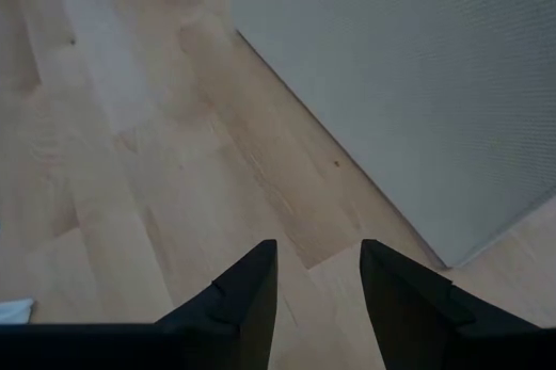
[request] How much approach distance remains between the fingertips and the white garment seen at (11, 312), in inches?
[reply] 3.6 inches.
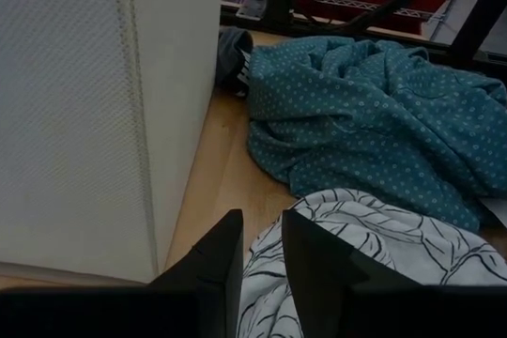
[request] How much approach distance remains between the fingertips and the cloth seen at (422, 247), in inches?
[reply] 3.1 inches.
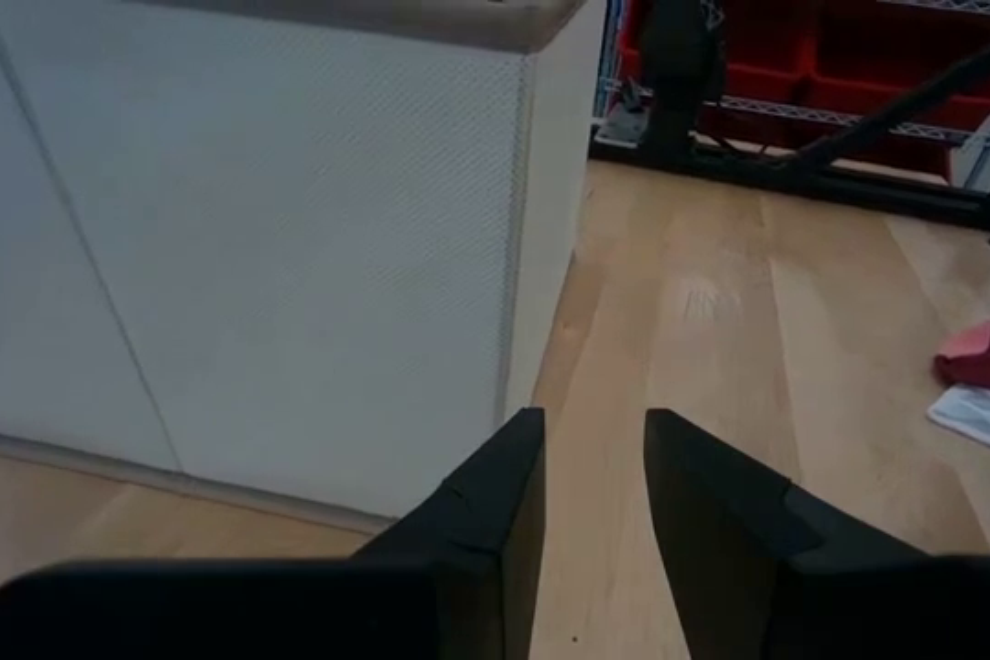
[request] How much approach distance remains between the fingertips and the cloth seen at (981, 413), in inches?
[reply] 8.4 inches.
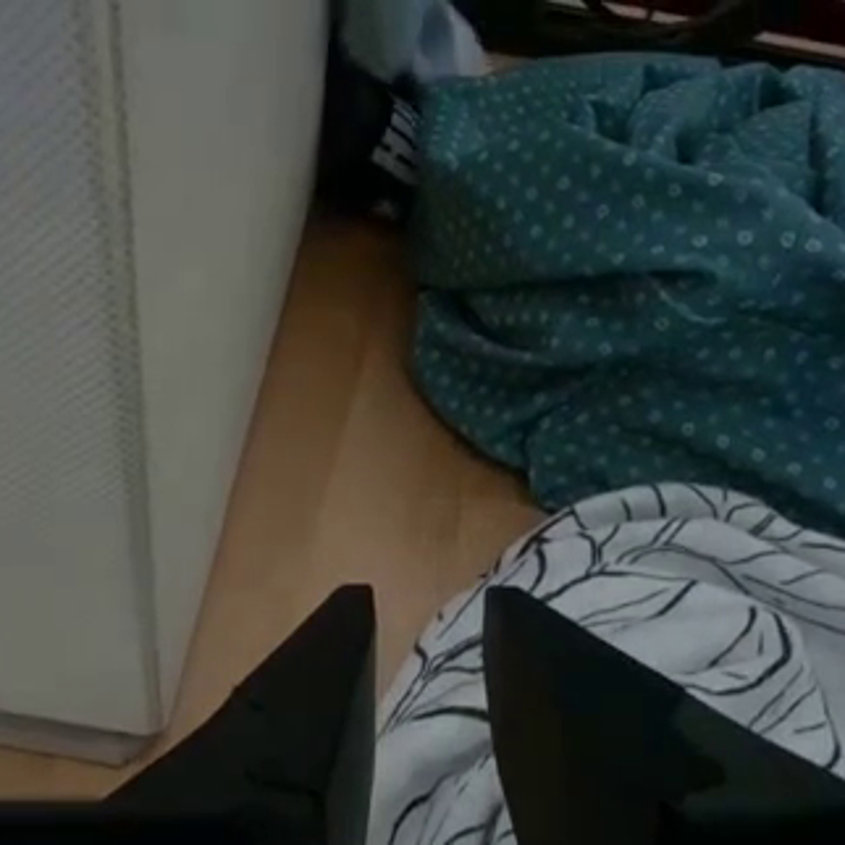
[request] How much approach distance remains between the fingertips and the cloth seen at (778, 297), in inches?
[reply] 4.7 inches.
